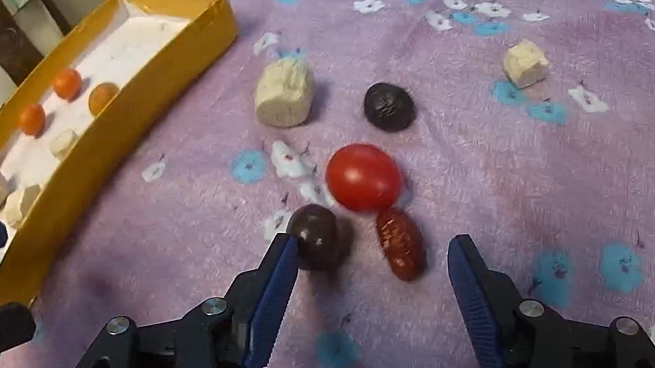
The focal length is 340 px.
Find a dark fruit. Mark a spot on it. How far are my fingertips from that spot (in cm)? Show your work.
Where the fingertips would meet: at (372, 246), depth ≈ 12.9 cm
Dark fruit: at (389, 106), depth ≈ 16.5 cm
Ahead = object depth - fingertip depth = 16.5 - 12.9 = 3.6 cm
Right of the fingertips ≈ 0.8 cm
Down from the fingertips ≈ -5.9 cm
Straight-line distance = sqrt(ahead^2 + right^2 + down^2) = sqrt(3.6^2 + 0.8^2 + (-5.9)^2) = 7.0 cm
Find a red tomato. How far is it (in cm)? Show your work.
Pixel: (361, 174)
Opposite edges: (325, 177), (400, 177)
Span in pixels = 400 - 325 = 75 px
Real span ≈ 3.1 cm
Distance = focal length * real span / span in pixels = 340 * 3.1 / 75 = 14.1 cm
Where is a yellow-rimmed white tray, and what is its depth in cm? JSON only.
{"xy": [148, 41], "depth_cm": 28.3}
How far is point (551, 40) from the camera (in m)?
0.206
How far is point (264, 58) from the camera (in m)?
0.224
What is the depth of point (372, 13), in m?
0.249
